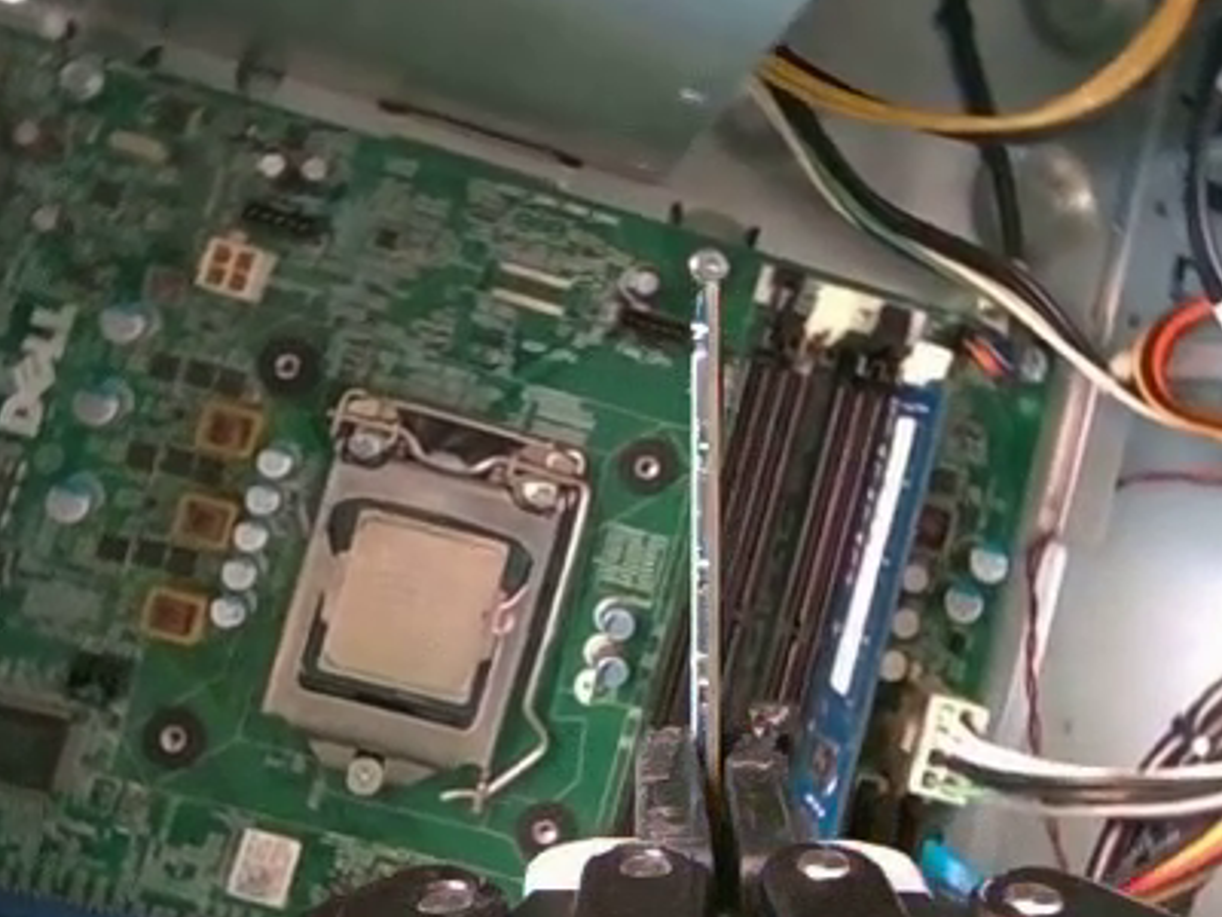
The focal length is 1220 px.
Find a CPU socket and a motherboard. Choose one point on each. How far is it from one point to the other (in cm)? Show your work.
CPU socket: at (447, 518), depth ≈ 23.9 cm
Motherboard: at (245, 518), depth ≈ 23.9 cm
Offset across the image ≈ 4.0 cm
Depth offset = 23.9 - 23.9 = 0.0 cm
Distance = √(offset across the image² + depth offset²) = √(4.0² + 0.0²) = 4.0 cm
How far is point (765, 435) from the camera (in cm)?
24.9
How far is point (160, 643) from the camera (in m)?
0.236
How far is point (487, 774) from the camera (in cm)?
23.9
